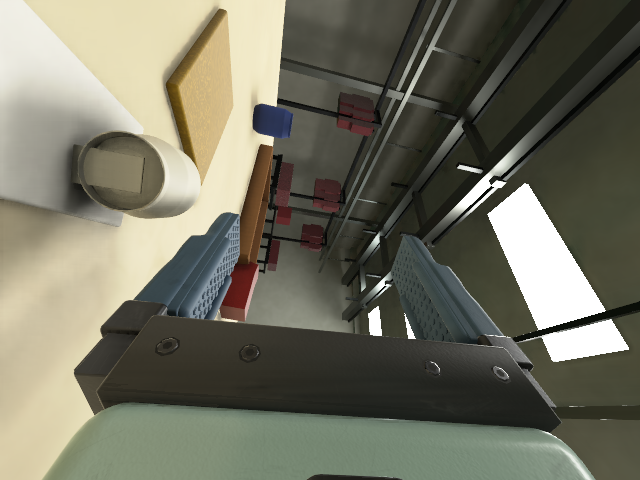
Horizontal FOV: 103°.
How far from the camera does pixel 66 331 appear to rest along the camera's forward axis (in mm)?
108

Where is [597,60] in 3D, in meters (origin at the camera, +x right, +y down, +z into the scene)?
(2.493, -1.612, 2.288)

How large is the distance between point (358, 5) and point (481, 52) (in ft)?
8.339

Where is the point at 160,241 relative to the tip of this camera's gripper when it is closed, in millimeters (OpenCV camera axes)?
(-114, -2, 29)

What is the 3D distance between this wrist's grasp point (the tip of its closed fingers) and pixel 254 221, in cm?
38.7

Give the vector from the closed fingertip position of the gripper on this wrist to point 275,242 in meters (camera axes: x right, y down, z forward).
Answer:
(-1.266, 0.068, 7.088)

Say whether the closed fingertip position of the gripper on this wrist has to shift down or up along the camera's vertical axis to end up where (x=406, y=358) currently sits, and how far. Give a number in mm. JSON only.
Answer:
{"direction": "down", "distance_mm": 26}

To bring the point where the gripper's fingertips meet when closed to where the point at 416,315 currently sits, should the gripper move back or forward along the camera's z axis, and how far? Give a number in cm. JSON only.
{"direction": "back", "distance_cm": 3.0}

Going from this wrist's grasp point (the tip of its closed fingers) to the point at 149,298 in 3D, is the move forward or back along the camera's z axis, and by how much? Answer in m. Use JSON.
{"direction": "back", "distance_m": 0.075}

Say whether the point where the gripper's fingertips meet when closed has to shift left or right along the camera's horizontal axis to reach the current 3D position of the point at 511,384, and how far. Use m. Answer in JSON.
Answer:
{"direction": "right", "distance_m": 0.046}

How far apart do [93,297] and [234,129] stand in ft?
0.969

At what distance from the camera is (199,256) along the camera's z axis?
0.101 metres

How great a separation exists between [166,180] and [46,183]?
3.5cm

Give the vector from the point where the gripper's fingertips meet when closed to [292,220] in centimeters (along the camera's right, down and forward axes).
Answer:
(-101.3, -72.1, 922.3)

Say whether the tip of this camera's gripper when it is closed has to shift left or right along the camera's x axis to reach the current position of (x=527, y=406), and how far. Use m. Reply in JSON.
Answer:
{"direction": "right", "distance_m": 0.046}

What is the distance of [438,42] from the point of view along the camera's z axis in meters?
4.811

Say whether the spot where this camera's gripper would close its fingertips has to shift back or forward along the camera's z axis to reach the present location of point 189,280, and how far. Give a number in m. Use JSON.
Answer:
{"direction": "back", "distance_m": 0.064}

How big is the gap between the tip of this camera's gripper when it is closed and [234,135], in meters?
0.283

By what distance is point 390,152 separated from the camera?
6.838m

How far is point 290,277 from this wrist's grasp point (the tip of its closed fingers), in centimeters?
952.2
